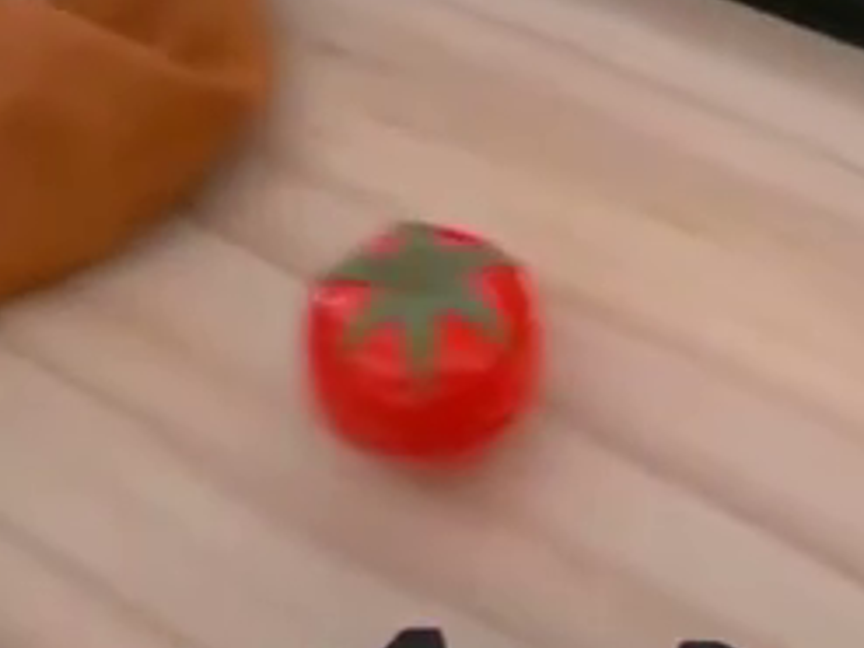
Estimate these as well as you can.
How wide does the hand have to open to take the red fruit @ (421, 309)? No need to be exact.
5cm
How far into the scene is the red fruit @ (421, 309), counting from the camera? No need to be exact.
24cm
